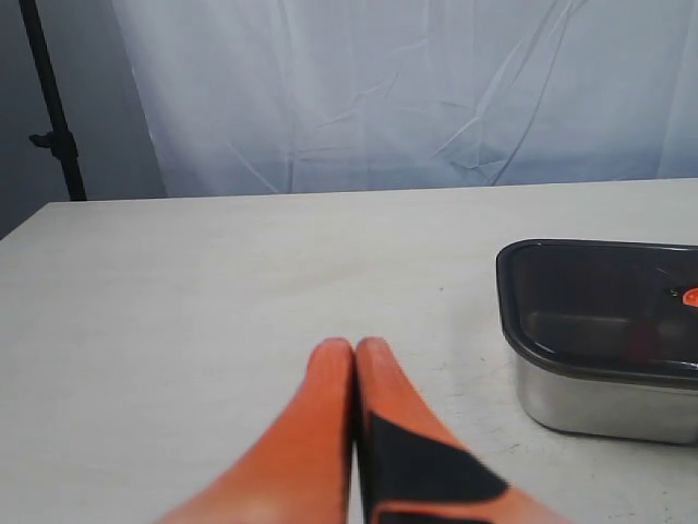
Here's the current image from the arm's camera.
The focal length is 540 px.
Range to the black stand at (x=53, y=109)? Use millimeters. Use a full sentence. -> The camera is separated from the black stand at (x=53, y=109) by 696 millimeters.
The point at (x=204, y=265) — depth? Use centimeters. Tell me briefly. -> The depth of the point at (x=204, y=265) is 54.5 centimeters.
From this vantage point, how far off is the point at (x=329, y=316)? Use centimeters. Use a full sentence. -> The estimated depth of the point at (x=329, y=316) from the camera is 45.8 centimeters.
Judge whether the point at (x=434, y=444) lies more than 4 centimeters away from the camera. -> yep
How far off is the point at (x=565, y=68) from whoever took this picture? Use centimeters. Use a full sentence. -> The point at (x=565, y=68) appears at a camera distance of 66.6 centimeters.
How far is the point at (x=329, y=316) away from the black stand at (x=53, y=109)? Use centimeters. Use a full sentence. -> Taking depth into account, the point at (x=329, y=316) and the black stand at (x=53, y=109) are 49.1 centimeters apart.
